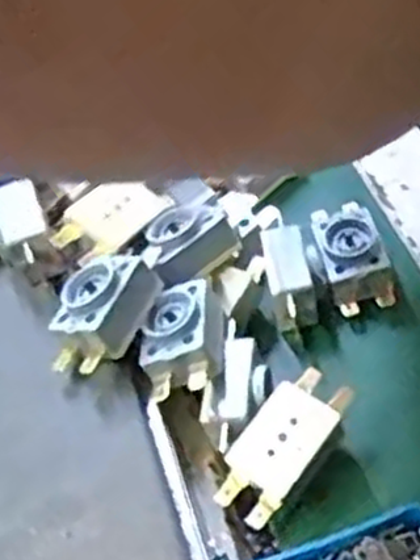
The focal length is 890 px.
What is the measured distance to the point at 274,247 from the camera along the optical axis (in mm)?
365

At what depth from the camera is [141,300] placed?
0.345 m

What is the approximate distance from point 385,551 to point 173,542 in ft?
0.226

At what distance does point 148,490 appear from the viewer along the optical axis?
309mm

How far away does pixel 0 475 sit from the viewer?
12.67 inches

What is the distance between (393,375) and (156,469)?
0.333ft

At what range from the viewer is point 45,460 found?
0.322 metres

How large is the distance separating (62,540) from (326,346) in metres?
0.132

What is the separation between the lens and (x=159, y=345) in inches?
13.24

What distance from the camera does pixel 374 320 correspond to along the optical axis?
36.8cm

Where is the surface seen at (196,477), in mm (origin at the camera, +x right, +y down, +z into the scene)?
(-5, 74, 339)

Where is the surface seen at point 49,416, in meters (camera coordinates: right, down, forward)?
(-0.058, 0.049, 0.333)

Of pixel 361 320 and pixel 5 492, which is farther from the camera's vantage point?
pixel 361 320

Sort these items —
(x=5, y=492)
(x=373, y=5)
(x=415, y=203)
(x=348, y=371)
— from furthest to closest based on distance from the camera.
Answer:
(x=415, y=203) > (x=348, y=371) > (x=5, y=492) > (x=373, y=5)

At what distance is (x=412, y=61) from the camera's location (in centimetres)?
27.6

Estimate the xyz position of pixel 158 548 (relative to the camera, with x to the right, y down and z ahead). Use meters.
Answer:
(-0.017, 0.087, 0.295)

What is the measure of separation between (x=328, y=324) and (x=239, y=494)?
87mm

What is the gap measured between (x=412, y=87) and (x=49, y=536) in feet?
0.623

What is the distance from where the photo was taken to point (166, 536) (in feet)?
0.976

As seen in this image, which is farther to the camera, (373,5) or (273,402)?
(273,402)

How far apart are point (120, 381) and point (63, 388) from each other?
2.1 cm

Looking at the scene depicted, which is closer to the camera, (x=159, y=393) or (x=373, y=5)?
(x=373, y=5)

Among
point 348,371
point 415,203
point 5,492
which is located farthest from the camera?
point 415,203
